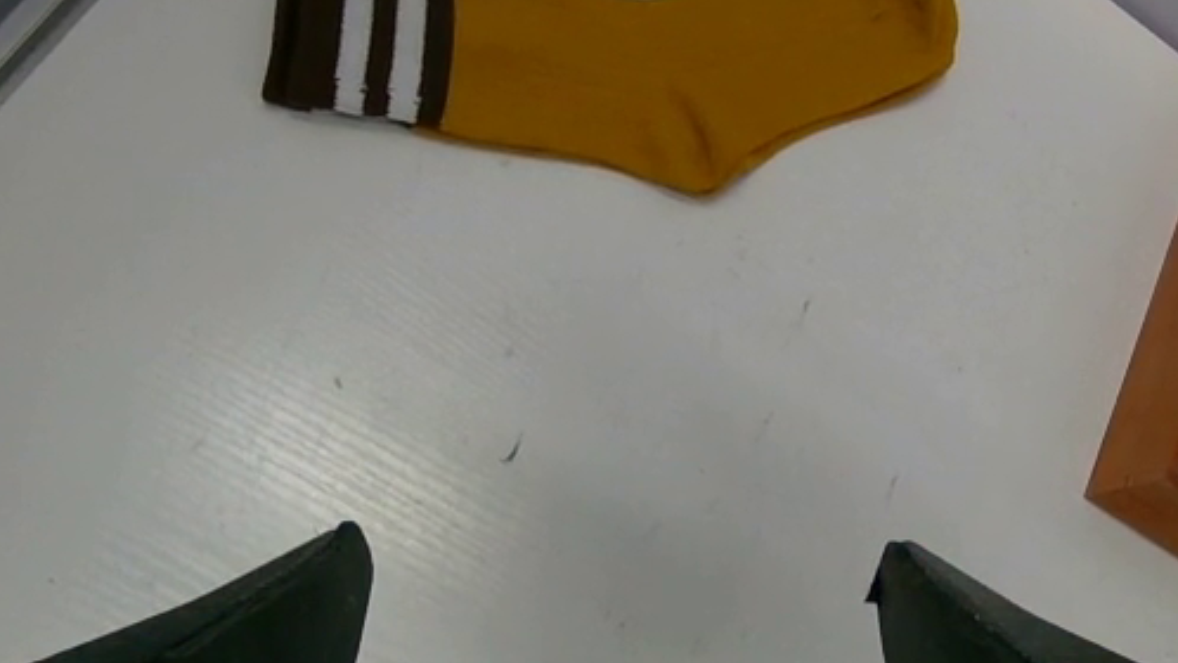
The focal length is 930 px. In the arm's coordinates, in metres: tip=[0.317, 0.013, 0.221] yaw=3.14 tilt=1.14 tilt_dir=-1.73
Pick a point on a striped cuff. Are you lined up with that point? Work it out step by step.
Striped cuff: at (360, 10)
Where the gripper would land, going straight down: (463, 620)
Error right in the picture ≈ -0.057 m
Error up in the picture ≈ 0.235 m
Picture right, in the arm's axes = (cos(yaw), sin(yaw)) = (cos(3.14), sin(3.14)) = (-1.000, 0.002)
Picture up, in the arm's axes = (-sin(yaw), cos(yaw)) = (-0.002, -1.000)
Move = error right · picture right + error up · picture up = -0.057 · (-1.000, 0.002) + 0.235 · (-0.002, -1.000) = (0.057, -0.235) m
Target = tip + move = (0.317, 0.013) + (0.057, -0.235) = (0.374, -0.222) m
Length of the move = √(0.057² + (-0.235)²) = 0.242 m
Lined up (within 0.02 m)? 0.242 ≥ 0.02, so no
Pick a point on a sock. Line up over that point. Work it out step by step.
Sock: at (675, 88)
Where the gripper would land, going straight down: (463, 620)
Error right in the picture ≈ 0.075 m
Error up in the picture ≈ 0.229 m
Picture right, in the arm's axes = (cos(yaw), sin(yaw)) = (cos(3.14), sin(3.14)) = (-1.000, 0.002)
Picture up, in the arm's axes = (-sin(yaw), cos(yaw)) = (-0.002, -1.000)
Move = error right · picture right + error up · picture up = 0.075 · (-1.000, 0.002) + 0.229 · (-0.002, -1.000) = (-0.075, -0.229) m
Target = tip + move = (0.317, 0.013) + (-0.075, -0.229) = (0.242, -0.216) m
Length of the move = √((-0.075)² + (-0.229)²) = 0.241 m
Lined up to begin with (within 0.02 m)? 0.241 ≥ 0.02, so no
